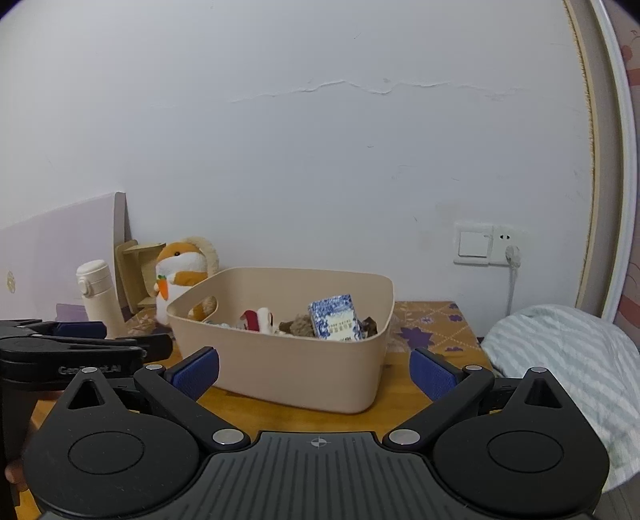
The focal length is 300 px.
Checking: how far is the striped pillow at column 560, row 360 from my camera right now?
35.0 cm.

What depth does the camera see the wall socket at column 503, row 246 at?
56.6 cm.

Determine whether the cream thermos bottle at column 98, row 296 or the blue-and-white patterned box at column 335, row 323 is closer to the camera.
The blue-and-white patterned box.

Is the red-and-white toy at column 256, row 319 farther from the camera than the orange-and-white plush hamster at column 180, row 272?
Nope.

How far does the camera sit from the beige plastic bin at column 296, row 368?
31.5 cm.

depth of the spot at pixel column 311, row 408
34.5 cm.

